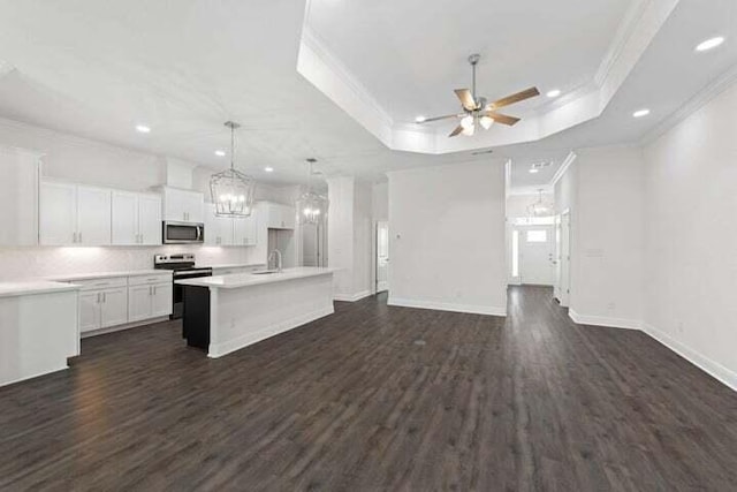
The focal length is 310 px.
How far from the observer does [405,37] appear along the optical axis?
10.7 feet

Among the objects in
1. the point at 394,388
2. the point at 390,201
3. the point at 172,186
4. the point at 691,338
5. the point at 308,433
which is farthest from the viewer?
the point at 390,201

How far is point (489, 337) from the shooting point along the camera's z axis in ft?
15.9

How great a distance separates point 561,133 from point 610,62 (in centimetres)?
135

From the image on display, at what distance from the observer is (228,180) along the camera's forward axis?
751cm

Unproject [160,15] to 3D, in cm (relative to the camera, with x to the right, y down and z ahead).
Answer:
(-155, -172, 232)

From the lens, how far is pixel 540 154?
609 cm

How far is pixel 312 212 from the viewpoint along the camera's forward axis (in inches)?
238

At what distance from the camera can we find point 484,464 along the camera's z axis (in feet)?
6.68

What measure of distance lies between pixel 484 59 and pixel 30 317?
19.1ft

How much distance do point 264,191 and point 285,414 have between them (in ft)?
24.0

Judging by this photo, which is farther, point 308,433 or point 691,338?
point 691,338

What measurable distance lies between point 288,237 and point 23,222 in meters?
5.45

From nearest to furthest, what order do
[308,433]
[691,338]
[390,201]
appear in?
[308,433], [691,338], [390,201]

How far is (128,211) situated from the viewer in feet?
17.9

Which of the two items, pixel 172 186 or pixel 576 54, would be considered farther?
pixel 172 186

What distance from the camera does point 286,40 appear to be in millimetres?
2637

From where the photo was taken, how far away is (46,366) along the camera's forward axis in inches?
135

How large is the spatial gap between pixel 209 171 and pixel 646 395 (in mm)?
8308

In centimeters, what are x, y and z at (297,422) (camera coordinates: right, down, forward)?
(-58, 143, 252)

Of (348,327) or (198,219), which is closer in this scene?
(348,327)

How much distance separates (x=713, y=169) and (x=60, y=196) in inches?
338

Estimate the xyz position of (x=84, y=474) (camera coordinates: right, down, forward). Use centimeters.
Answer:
(-176, 142, 192)
